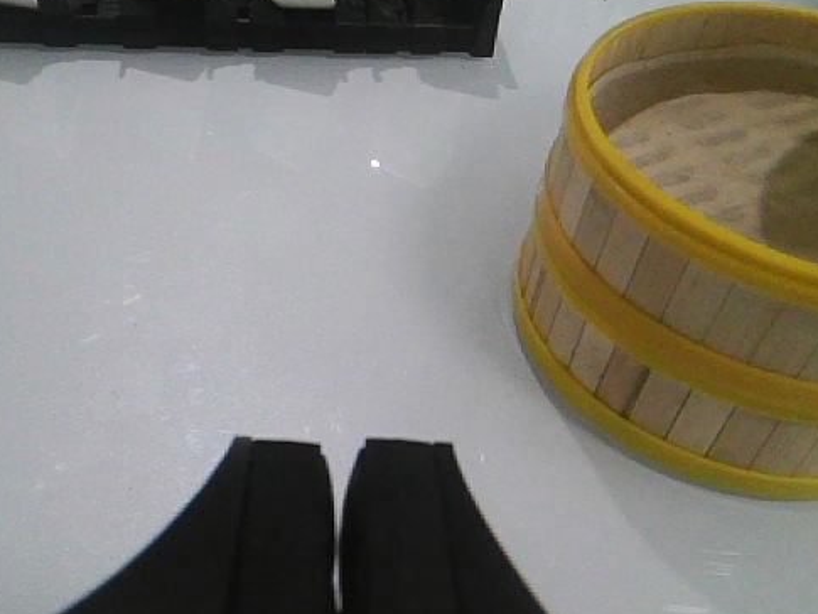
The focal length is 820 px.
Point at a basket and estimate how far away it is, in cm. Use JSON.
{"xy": [697, 275], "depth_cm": 31.4}
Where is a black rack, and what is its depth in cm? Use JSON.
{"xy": [393, 7], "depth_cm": 63.2}
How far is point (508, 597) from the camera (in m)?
0.082
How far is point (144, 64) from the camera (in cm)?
60.0
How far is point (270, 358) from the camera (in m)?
0.416
